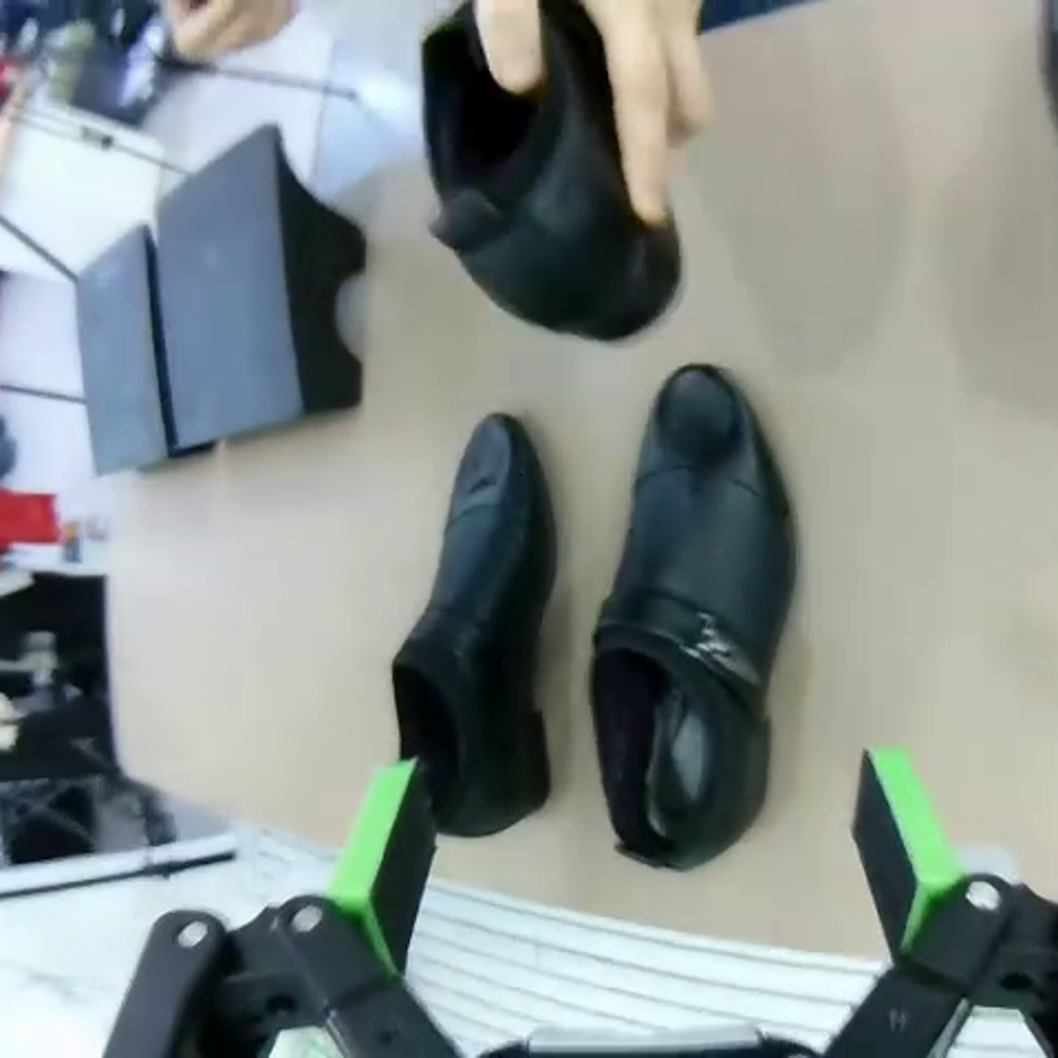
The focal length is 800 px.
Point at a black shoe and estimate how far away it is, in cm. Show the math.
Pixel: (697, 607)
Edges: (658, 865), (727, 377)
Apparent span = sqrt((727 - 658)^2 + (865 - 377)^2) = 493 px
True span ≈ 26.1 cm
Depth = focal length * true span / apparent span = 800 * 26.1 / 493 = 42.4 cm
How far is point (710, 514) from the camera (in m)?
0.416
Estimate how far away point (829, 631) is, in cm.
42.5
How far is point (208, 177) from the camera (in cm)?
59.1
